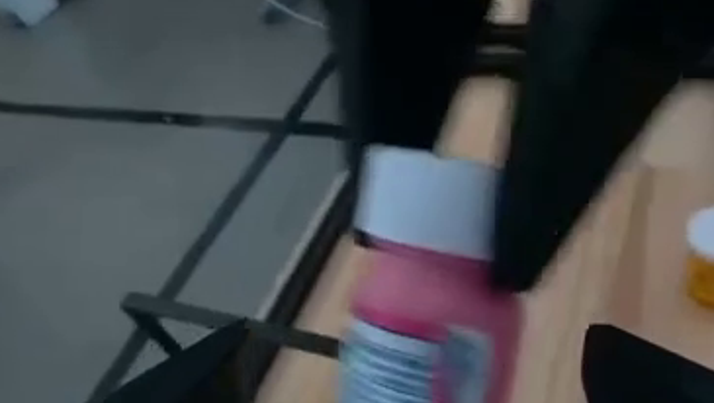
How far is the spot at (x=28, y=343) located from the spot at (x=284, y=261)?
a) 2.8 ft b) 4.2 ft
a

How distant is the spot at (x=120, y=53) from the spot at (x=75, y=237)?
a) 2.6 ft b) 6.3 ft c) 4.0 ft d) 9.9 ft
c

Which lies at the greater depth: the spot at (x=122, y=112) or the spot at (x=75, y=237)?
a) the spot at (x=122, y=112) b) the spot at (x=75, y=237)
a

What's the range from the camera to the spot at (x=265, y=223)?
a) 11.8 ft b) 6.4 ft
b

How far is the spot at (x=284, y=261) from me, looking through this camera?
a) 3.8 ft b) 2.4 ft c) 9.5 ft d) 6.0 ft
d

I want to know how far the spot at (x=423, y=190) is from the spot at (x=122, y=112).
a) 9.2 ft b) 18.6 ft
a

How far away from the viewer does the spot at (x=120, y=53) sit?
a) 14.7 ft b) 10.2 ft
b

